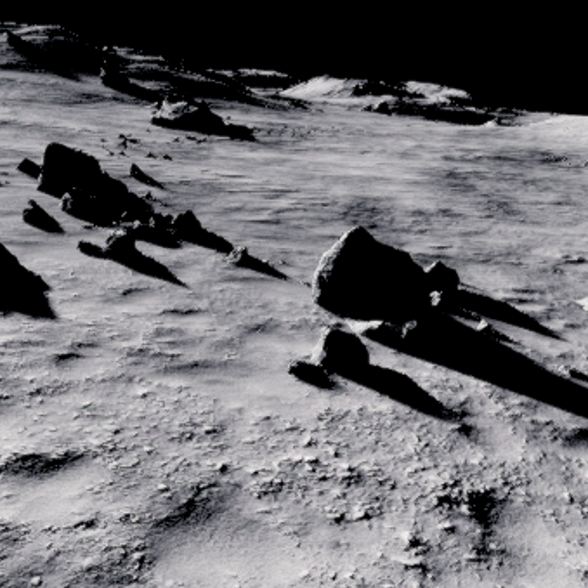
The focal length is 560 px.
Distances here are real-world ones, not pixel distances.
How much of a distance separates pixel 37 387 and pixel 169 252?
6356mm

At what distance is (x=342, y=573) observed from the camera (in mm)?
3187

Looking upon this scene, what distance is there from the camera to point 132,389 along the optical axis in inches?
200

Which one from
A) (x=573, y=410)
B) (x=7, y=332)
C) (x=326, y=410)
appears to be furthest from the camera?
(x=573, y=410)

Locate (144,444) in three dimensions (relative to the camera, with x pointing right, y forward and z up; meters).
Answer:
(-1.18, 4.18, -1.19)

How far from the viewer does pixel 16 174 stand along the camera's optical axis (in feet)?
57.0

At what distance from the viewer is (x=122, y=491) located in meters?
3.54

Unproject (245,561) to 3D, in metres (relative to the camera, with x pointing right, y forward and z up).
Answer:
(-0.29, 3.12, -1.58)

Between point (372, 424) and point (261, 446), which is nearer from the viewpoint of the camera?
point (261, 446)

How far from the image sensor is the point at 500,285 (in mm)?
12478

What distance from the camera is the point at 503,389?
6.91 m

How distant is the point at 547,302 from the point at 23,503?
10.8m

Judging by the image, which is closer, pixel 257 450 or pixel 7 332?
pixel 257 450

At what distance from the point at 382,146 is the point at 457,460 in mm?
46509

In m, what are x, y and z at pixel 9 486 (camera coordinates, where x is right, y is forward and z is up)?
(-1.86, 3.35, -1.25)

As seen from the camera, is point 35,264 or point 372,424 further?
point 35,264

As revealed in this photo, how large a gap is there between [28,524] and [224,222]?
1220 cm

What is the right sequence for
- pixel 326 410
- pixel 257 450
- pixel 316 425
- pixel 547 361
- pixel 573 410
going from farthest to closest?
pixel 547 361
pixel 573 410
pixel 326 410
pixel 316 425
pixel 257 450

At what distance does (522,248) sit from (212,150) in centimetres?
2027

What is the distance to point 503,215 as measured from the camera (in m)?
22.7

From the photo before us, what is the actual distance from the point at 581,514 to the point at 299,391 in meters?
2.67

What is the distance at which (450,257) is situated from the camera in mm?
14635

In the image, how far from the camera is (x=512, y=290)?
1216 cm
